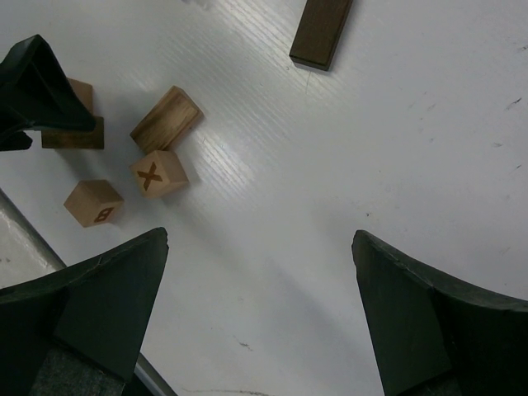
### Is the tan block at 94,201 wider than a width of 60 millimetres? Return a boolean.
False

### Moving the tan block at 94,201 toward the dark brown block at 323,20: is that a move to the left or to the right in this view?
right

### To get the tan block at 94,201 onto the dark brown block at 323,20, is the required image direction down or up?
up

